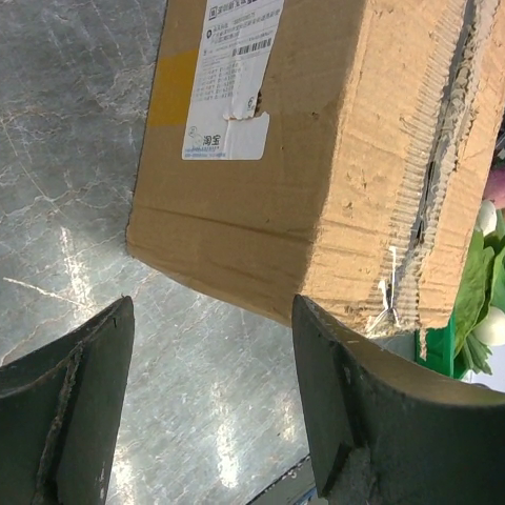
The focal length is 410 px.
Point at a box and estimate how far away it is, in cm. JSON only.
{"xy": [322, 132], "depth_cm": 17.2}
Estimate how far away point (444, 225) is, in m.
0.235
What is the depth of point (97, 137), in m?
0.281
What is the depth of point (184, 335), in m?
0.361
